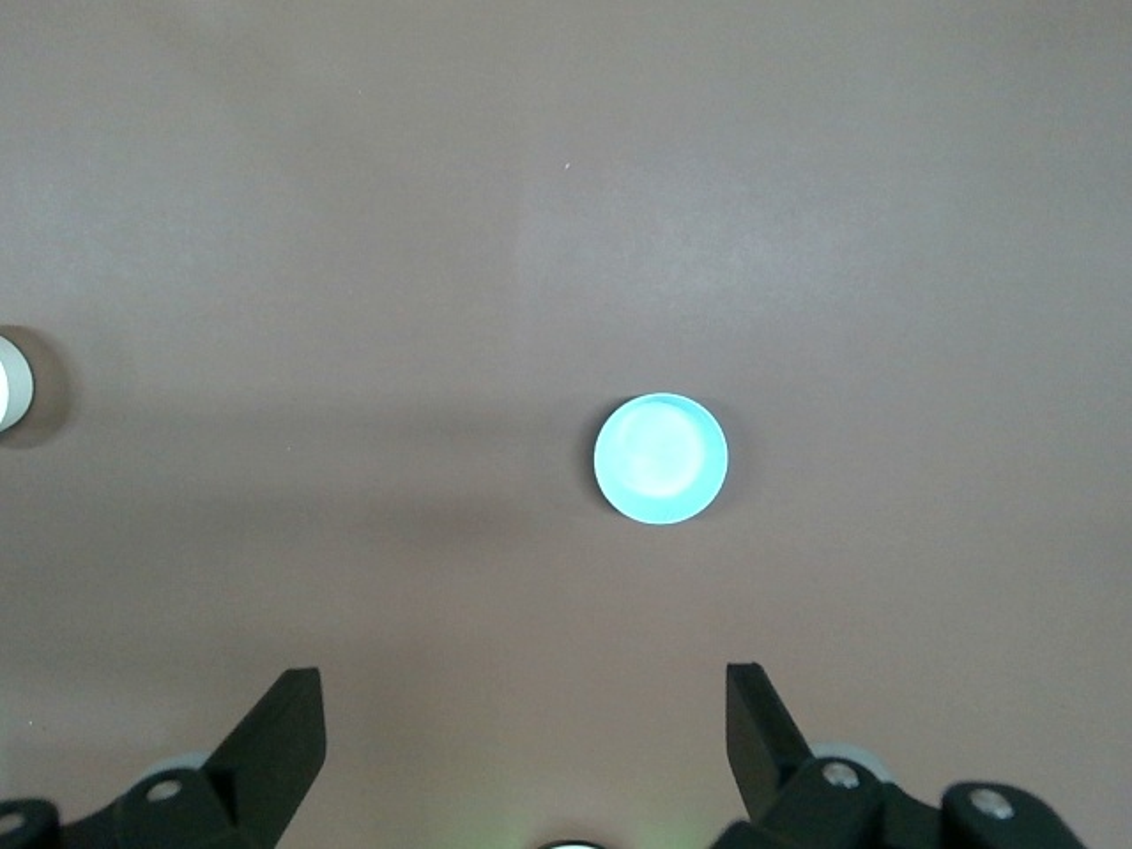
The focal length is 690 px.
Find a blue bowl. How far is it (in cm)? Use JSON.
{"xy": [658, 457], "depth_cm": 65.1}
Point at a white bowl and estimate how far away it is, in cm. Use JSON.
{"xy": [15, 382], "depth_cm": 61.6}
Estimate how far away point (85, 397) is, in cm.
66.4
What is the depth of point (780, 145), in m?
0.614
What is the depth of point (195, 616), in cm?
69.6
